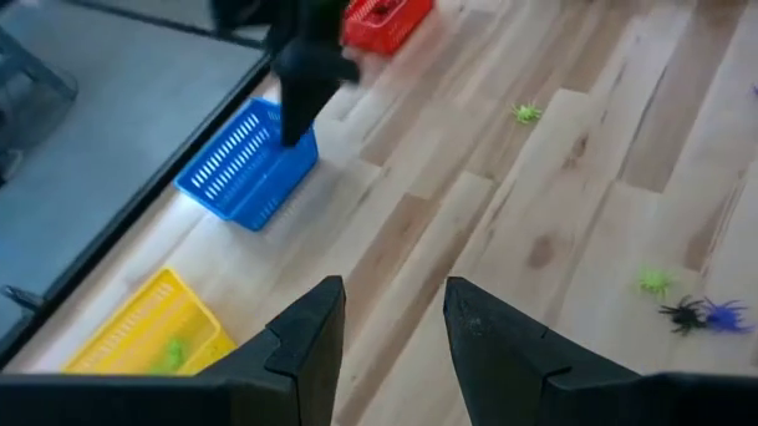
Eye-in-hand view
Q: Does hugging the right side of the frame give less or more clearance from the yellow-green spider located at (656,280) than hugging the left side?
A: Less.
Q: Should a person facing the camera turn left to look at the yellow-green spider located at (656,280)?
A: Yes.
